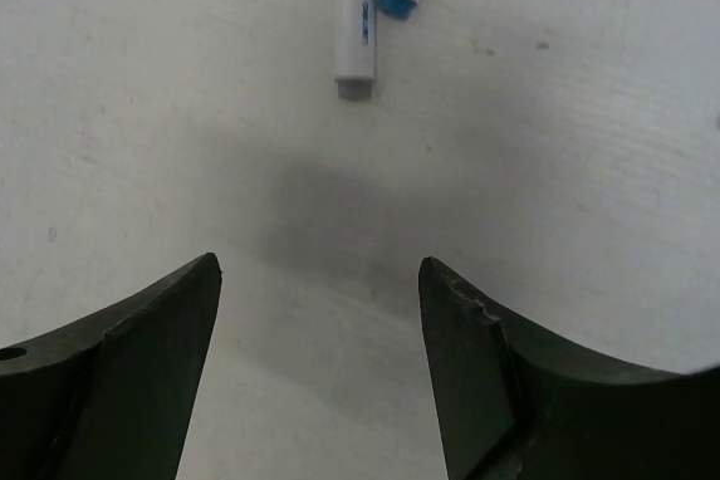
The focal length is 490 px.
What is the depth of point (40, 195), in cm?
21.4
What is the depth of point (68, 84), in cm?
19.7
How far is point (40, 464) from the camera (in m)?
0.065
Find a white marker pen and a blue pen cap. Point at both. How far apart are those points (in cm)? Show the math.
White marker pen: at (356, 55), depth ≈ 16.1 cm
Blue pen cap: at (395, 3), depth ≈ 14.8 cm
Gap across the image ≈ 1.6 cm
Depth gap = 16.1 − 14.8 = 1.3 cm
Distance = √(gap across the image² + depth gap²) = √(1.6² + 1.3²) = 2.1 cm
